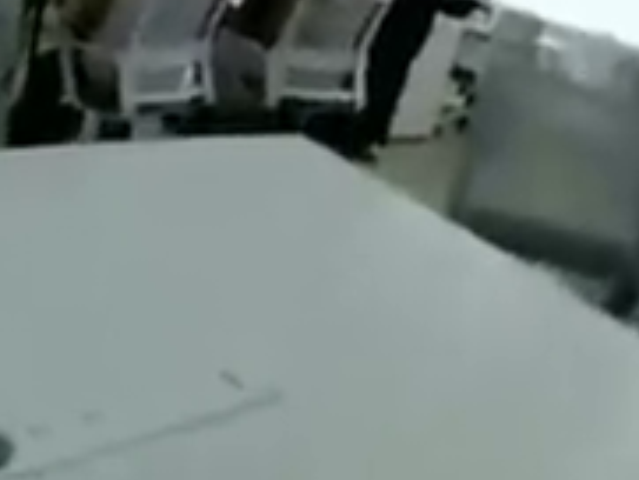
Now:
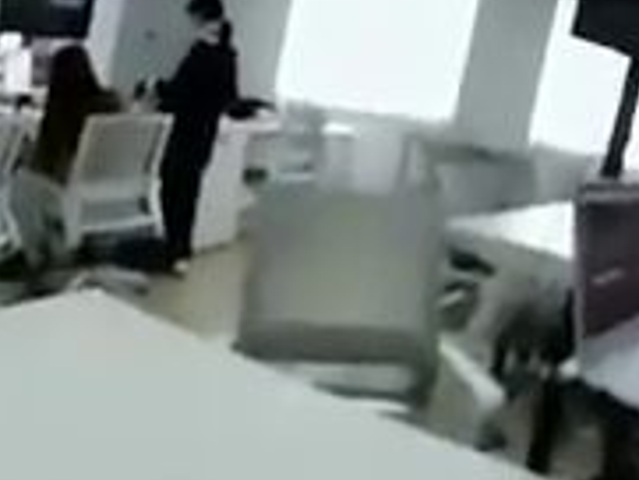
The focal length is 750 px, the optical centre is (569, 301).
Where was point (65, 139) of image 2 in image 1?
[270, 8]
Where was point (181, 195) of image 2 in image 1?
[388, 79]
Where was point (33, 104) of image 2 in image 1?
out of view
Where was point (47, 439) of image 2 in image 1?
[237, 271]
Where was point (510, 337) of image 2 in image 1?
out of view
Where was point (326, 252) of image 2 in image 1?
[549, 148]
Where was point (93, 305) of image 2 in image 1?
[301, 152]
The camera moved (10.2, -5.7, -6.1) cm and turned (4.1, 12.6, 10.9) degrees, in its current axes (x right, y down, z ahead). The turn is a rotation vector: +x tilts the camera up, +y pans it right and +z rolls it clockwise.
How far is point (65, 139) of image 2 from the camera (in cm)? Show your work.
Match in image 1: (270, 8)
Lens distortion: too large to triangulate
Depth by eye: about 251.3 cm
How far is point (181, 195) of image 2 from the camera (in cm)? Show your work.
Match in image 1: (388, 79)
Lens distortion: too large to triangulate
Depth by eye: about 327.6 cm
